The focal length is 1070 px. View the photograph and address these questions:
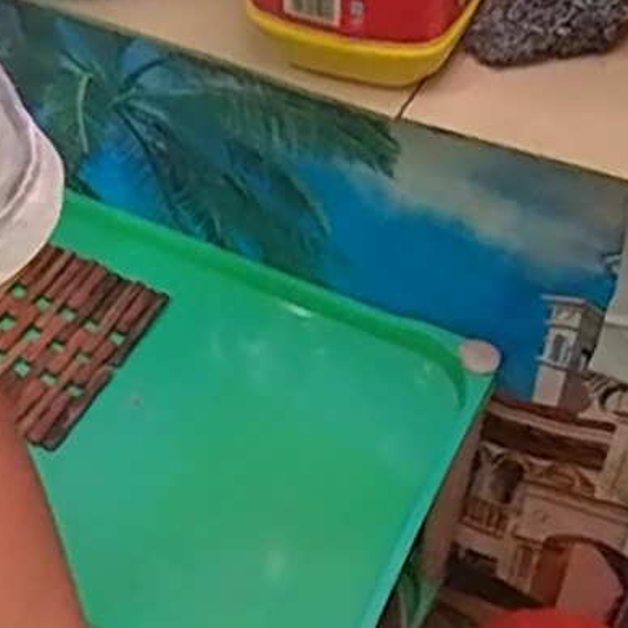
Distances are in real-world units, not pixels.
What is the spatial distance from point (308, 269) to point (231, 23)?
0.666 feet

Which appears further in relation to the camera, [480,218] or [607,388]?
[607,388]

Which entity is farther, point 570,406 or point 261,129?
point 570,406

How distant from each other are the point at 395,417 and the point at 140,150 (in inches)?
11.42

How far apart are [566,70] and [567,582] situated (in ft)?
1.802

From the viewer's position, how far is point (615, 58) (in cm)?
66.0

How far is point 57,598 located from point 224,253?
1.584 ft

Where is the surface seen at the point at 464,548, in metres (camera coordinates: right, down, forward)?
(0.145, 0.225, 1.034)

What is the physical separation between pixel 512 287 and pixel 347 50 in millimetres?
229

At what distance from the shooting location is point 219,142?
30.59 inches

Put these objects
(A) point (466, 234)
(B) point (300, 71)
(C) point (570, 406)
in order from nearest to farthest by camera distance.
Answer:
(B) point (300, 71) → (A) point (466, 234) → (C) point (570, 406)

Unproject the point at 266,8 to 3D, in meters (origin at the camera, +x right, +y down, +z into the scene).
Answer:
(-0.027, -0.175, 0.613)

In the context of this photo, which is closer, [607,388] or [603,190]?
[603,190]

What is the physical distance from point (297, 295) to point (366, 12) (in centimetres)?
32.0

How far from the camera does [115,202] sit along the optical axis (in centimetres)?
88.9

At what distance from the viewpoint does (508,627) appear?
0.891m

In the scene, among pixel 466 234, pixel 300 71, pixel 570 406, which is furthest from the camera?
pixel 570 406

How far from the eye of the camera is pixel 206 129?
0.775 meters

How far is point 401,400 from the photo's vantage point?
854 millimetres

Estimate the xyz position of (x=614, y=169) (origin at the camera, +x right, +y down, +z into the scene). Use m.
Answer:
(0.166, -0.079, 0.581)

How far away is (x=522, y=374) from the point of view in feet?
2.697

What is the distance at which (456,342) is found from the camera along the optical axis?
2.646 feet

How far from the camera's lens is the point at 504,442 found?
891 mm
